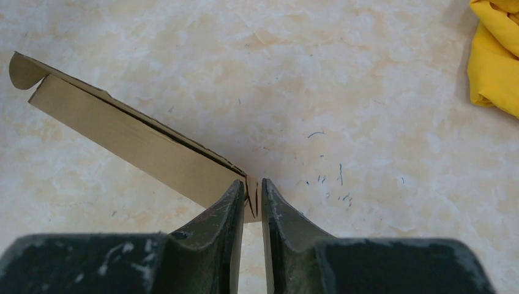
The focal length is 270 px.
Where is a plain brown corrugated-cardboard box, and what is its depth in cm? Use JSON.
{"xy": [195, 171], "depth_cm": 17.7}
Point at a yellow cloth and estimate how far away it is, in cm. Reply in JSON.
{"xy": [492, 68], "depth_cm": 27.8}
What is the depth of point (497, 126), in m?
0.29
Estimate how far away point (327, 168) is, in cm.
30.1
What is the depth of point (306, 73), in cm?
33.7
